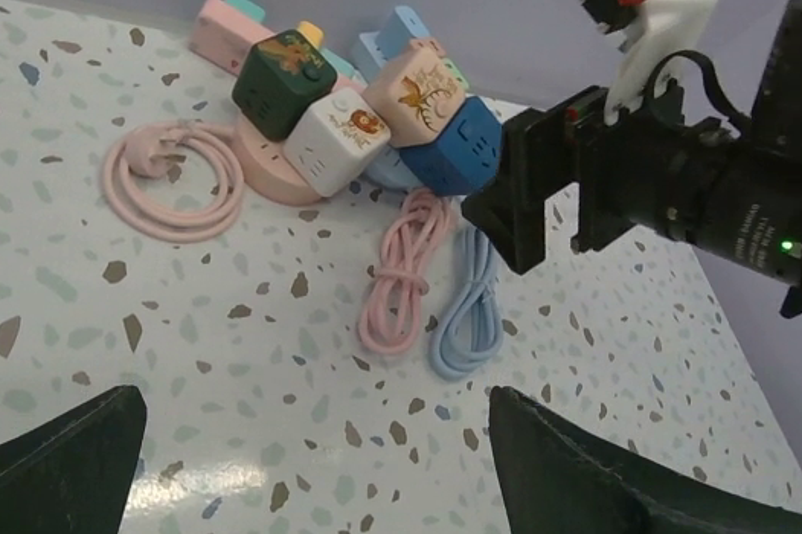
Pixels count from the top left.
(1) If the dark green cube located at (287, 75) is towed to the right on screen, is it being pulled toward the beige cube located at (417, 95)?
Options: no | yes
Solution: yes
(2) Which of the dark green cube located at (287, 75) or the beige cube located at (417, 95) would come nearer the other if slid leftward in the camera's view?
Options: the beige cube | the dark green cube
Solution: the beige cube
